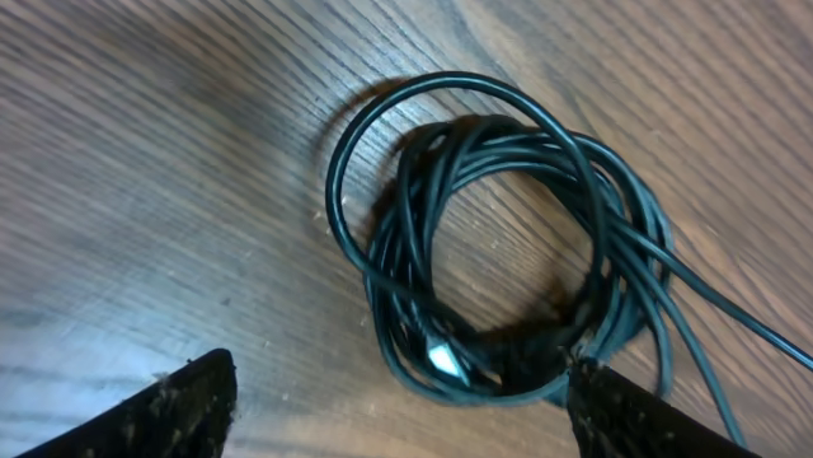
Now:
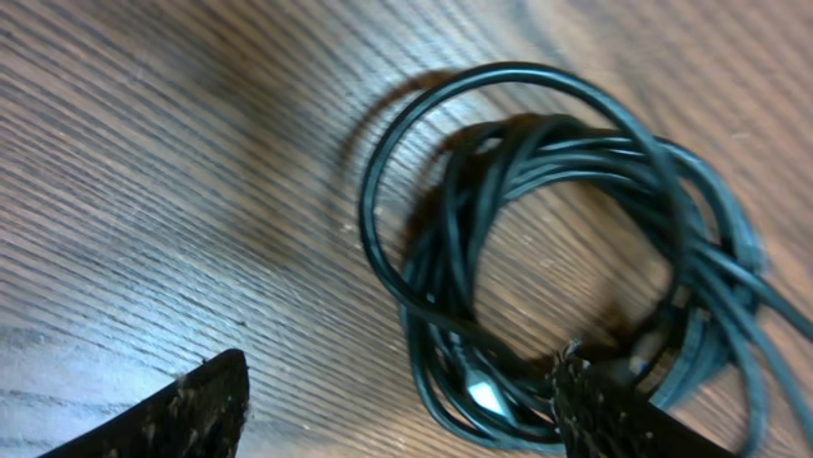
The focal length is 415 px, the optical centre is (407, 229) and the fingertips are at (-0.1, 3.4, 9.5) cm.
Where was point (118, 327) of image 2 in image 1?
[113, 308]
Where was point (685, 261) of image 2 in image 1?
[604, 236]
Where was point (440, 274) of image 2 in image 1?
[399, 254]
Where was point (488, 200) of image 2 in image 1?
[437, 188]
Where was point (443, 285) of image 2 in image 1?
[403, 263]
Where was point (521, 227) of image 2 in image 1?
[471, 213]
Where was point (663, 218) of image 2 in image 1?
[584, 200]
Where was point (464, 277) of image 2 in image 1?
[419, 255]
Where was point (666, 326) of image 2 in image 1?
[595, 294]
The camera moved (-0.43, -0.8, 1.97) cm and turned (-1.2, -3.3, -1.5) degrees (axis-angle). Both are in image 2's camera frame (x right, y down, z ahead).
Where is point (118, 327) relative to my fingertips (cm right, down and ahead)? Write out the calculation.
Same point in image 1: (113, 308)
Lens distortion: small
Without the rotation = (113, 308) rotated by (1.2, 3.3, 1.5) degrees = (147, 289)
Disparity in y = 289 - 327 = -38 px
Pixels from centre = 289 - 229 = 60 px
Depth = (focal length * move down - pixels from centre * move ahead) / disparity = (415 * (-0.8) - 60 * 1.97) / (-38) = (-332 - 118.2) / (-38) = -450.2 / (-38) = 11.8 cm
Right of the camera = (x - centre x) * depth / focal length = (118 - 407) * 11.8 / 415 = -8.2 cm
Down from the camera = (y - centre y) * depth / focal length = (327 - 229) * 11.8 / 415 = 2.8 cm
From the fingertips = (right, down, depth) - fingertips = (-8.2, 2.8, 11.8) - (-0.1, 3.4, 9.5) = (-8.1, -0.6, 2.3) cm
Between the fingers? no
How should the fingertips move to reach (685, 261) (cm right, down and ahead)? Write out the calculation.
Same point in image 1: (604, 236)
Lens distortion: small
Without the rotation = (604, 236) rotated by (1.2, 3.3, 1.5) degrees = (634, 233)
Disparity in x = 634 - 685 = -51 px
Pixels from centre = 634 - 407 = 227 px
Depth = (focal length * move right - pixels from centre * move ahead) / disparity = (415 * (-0.43) - 227 * 1.97) / (-51) = (-178.45 - 447.19) / (-51) = -625.64 / (-51) = 12.3 cm
Right of the camera = (x - centre x) * depth / focal length = (685 - 407) * 12.3 / 415 = 8.2 cm
Down from the camera = (y - centre y) * depth / focal length = (261 - 229) * 12.3 / 415 = 0.9 cm
From the fingertips = (right, down, depth) - fingertips = (8.2, 0.9, 12.3) - (-0.1, 3.4, 9.5) = (8.3, -2.5, 2.8) cm
Between the fingers? no
